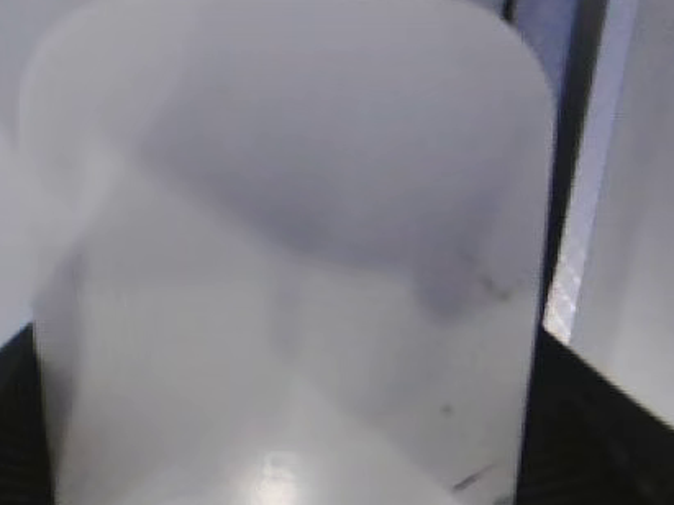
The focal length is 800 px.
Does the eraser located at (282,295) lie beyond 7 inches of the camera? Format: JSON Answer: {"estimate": false}
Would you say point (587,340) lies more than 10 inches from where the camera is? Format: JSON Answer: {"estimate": false}
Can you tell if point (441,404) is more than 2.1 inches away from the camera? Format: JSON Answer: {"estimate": true}
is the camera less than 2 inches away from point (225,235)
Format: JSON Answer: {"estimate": false}
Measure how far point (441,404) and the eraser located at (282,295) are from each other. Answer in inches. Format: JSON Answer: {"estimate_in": 0.9}
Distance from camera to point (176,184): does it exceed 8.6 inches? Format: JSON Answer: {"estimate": false}
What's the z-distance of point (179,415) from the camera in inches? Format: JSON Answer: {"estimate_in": 3.9}
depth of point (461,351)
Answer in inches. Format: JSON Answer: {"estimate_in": 3.8}
